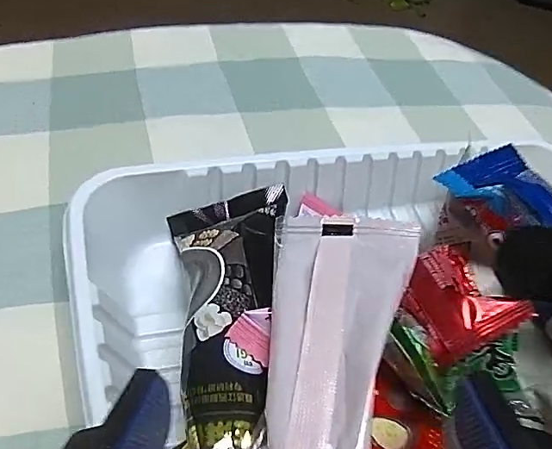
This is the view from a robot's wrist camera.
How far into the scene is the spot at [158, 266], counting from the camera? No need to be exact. 22 centimeters
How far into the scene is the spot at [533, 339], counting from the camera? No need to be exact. 20 centimeters
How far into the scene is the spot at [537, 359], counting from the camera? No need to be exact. 19 centimeters
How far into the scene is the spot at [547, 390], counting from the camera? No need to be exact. 17 centimeters
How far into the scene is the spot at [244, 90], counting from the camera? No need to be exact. 31 centimeters
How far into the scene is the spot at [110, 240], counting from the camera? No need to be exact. 21 centimeters
